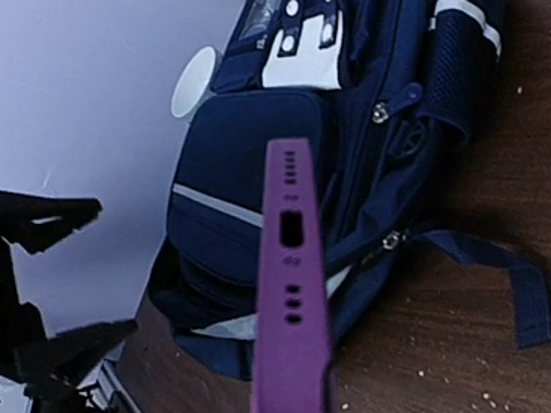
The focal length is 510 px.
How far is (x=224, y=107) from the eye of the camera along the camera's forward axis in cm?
47.9

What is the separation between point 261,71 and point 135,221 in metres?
0.468

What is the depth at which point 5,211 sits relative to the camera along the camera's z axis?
316 millimetres

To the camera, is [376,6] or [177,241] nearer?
[376,6]

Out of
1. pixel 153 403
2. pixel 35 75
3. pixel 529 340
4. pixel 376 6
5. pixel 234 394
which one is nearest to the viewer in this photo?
pixel 529 340

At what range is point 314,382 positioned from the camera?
0.070m

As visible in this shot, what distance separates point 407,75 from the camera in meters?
0.332

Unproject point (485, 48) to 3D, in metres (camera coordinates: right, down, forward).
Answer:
(0.143, -0.105, 0.314)

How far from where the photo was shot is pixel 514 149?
0.324 metres

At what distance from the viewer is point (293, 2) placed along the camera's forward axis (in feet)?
1.379

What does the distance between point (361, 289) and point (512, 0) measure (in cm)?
26.9

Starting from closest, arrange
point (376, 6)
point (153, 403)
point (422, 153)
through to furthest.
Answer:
1. point (422, 153)
2. point (376, 6)
3. point (153, 403)

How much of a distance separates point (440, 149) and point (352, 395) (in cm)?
18.9

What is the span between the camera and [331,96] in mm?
371

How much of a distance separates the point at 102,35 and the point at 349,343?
0.669 metres

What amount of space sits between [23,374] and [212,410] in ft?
0.894

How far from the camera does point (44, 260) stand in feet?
2.524

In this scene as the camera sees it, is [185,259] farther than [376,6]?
Yes

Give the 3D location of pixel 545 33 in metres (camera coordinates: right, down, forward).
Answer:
(0.205, -0.128, 0.332)

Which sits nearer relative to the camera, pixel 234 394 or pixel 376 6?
pixel 376 6

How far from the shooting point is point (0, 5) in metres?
0.702

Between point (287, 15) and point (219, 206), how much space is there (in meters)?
0.182

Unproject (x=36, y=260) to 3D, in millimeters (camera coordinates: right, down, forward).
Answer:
(-386, 92, 764)
